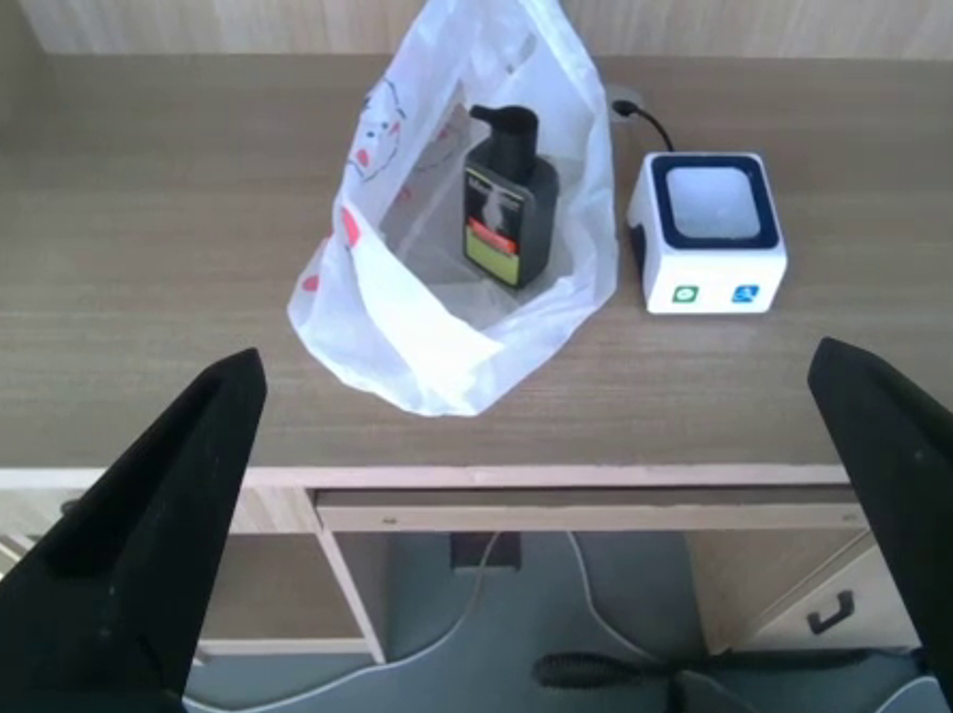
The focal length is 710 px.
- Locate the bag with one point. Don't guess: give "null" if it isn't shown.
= (427, 322)
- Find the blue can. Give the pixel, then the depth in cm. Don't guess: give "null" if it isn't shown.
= null
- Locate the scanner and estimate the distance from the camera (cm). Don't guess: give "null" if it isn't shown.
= (712, 232), 47.9 centimeters
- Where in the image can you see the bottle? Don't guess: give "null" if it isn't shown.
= (506, 204)
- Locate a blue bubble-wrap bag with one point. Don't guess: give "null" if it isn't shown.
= null
